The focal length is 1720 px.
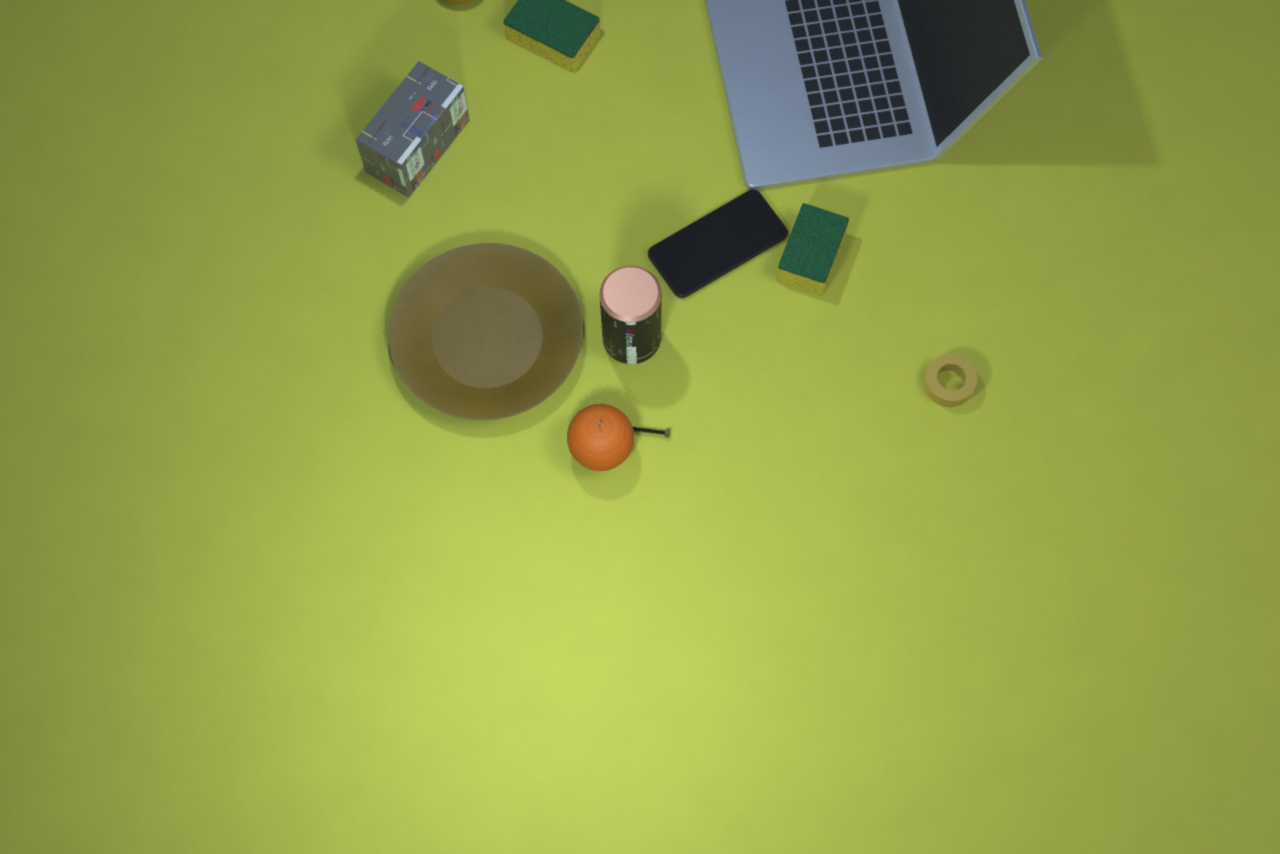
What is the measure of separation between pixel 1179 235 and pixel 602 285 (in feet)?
2.233

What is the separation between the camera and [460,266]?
76.69 inches

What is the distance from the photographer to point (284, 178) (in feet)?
6.586

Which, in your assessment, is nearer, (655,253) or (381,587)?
(381,587)

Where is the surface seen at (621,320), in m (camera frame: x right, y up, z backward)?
(-0.019, 0.112, -1.810)

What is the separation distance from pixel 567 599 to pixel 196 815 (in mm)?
436

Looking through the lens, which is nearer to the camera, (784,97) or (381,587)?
(381,587)

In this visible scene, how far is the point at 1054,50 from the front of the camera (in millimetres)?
2065

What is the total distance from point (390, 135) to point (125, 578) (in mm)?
569

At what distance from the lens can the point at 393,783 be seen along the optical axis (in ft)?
5.755

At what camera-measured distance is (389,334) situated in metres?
1.909

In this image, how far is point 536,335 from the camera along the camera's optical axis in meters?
1.929

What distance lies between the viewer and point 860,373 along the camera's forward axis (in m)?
1.915

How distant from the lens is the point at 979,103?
6.297 ft

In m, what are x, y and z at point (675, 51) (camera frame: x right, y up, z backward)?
(0.043, 0.452, -2.067)

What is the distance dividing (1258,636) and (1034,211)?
0.539 meters
